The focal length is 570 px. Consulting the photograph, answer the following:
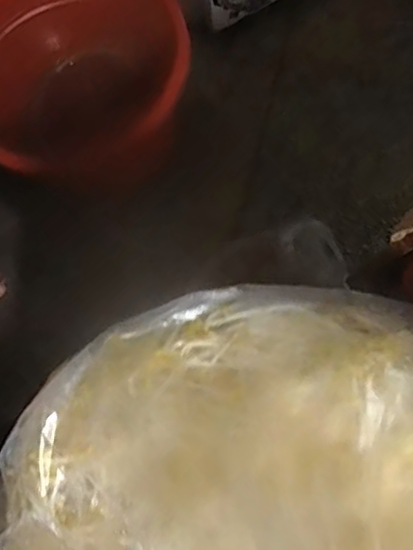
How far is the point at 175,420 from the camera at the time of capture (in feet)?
1.43

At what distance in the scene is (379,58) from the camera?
1.48m

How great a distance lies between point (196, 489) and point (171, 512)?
2.7 cm

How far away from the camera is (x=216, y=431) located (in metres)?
0.43

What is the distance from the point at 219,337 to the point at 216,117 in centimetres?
115.9

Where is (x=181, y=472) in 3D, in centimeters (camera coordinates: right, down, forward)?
(-1.9, 15.1, 44.0)

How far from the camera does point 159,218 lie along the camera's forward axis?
5.197ft

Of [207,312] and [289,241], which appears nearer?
[207,312]

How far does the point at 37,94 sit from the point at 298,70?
0.66 metres

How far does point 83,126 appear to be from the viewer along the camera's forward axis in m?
1.39

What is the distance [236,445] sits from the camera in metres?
0.43

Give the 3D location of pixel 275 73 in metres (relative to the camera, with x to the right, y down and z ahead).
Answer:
(0.179, -0.520, 1.456)

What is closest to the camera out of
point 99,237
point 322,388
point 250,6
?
point 322,388

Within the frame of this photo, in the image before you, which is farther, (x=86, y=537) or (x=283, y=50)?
(x=283, y=50)

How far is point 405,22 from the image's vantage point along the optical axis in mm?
1478

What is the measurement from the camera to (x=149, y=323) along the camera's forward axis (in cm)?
43.5

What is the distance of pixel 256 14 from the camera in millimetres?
1413

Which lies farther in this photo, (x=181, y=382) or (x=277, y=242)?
(x=277, y=242)

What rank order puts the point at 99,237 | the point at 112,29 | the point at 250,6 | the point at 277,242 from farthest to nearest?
the point at 99,237 > the point at 250,6 > the point at 112,29 > the point at 277,242

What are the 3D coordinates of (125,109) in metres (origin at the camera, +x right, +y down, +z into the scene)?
(-0.199, -0.408, 1.400)

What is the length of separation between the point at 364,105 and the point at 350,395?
1268 millimetres

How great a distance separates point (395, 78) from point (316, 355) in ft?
4.25

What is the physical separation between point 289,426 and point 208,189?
3.925ft
